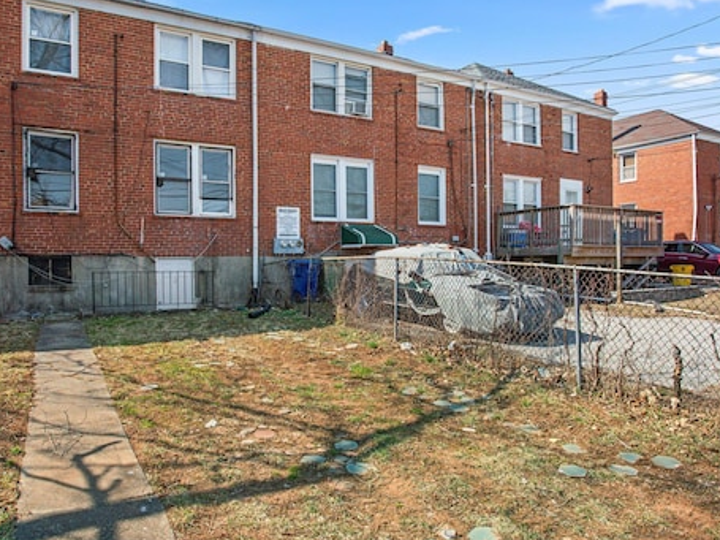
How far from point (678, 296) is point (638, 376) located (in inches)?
398

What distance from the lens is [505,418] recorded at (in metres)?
4.60

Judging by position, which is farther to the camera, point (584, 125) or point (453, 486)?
point (584, 125)

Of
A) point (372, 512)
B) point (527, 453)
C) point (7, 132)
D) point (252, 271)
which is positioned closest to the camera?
point (372, 512)

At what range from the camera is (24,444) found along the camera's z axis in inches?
148

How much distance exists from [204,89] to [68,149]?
10.7 feet

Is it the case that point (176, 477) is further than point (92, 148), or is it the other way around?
point (92, 148)

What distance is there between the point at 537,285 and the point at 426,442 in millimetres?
4021

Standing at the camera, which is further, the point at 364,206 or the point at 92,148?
the point at 364,206

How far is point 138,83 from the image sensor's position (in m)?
11.3

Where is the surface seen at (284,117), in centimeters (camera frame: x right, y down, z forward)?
(-191, -380, 1314)

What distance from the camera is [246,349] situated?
725 centimetres

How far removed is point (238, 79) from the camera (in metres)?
12.5

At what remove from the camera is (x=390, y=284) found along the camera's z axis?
8146 mm

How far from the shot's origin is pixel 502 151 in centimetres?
1746

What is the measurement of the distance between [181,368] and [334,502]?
3.57m

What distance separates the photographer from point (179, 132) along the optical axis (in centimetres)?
1174

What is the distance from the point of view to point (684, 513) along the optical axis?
9.99ft

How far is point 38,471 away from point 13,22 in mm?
10139

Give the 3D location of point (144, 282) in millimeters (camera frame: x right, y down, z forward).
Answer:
(-4639, 263, 11345)

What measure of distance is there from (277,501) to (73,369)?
13.2 feet

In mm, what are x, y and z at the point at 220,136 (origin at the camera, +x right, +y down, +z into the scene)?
(-3253, -3104, 12232)

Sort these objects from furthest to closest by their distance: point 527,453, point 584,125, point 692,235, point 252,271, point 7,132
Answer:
point 692,235
point 584,125
point 252,271
point 7,132
point 527,453
